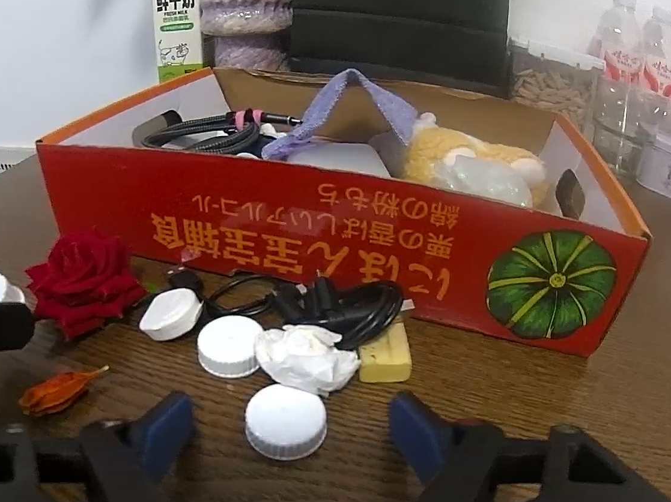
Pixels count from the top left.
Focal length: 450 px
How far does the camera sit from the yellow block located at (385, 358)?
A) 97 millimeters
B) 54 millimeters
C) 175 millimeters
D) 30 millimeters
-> C
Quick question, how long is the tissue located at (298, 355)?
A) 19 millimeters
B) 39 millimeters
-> B
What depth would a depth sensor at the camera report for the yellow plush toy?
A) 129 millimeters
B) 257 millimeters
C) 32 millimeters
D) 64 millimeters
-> B
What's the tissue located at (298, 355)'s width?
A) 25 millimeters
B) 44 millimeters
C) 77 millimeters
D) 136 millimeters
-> A
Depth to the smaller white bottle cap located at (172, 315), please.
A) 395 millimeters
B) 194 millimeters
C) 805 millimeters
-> B
